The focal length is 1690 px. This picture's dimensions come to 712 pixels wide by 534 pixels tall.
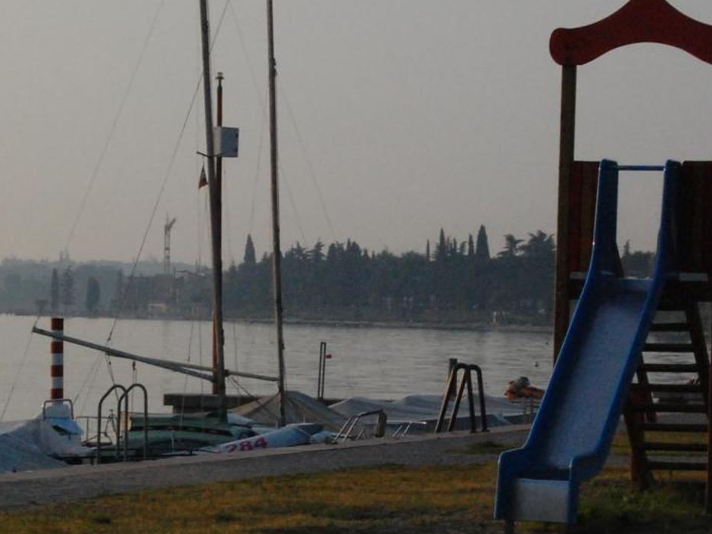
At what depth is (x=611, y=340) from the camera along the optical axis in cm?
1372

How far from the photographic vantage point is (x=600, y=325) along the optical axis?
1396cm

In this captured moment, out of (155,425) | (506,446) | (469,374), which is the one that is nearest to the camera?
(506,446)

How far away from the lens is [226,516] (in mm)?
13690

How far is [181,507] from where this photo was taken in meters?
14.5

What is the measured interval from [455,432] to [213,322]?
37.5 ft

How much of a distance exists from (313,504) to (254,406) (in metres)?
23.3

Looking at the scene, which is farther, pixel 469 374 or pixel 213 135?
pixel 213 135

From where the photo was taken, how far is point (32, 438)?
103 ft

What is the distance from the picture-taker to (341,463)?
19323mm

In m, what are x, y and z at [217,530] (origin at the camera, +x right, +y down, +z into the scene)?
(-1.05, 1.99, 12.76)

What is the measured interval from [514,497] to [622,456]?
879cm

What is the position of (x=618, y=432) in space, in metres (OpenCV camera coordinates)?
(4.18, 2.63, 26.93)

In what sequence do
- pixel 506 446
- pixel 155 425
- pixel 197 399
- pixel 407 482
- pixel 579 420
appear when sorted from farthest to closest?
pixel 197 399 > pixel 155 425 > pixel 506 446 > pixel 407 482 > pixel 579 420

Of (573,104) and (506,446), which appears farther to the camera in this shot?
(506,446)

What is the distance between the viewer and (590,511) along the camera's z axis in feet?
41.9

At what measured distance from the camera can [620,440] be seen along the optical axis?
24.0 meters

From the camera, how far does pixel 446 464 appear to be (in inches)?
745

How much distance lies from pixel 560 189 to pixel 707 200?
4.11ft

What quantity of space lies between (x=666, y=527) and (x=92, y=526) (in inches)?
172

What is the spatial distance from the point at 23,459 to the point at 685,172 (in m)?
14.2

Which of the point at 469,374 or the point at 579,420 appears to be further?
the point at 469,374

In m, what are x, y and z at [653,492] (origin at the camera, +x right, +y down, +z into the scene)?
(2.53, 1.92, 14.40)
